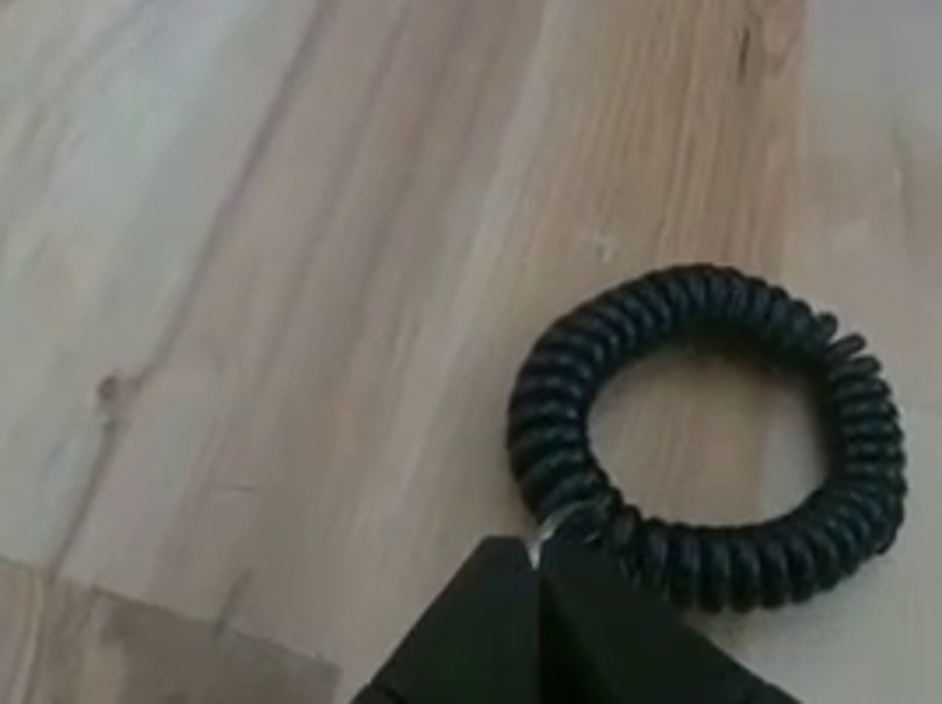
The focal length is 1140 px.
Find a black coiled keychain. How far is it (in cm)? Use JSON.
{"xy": [751, 565], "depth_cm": 13.0}
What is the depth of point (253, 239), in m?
0.149
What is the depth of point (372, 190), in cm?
15.7
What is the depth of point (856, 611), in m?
0.136
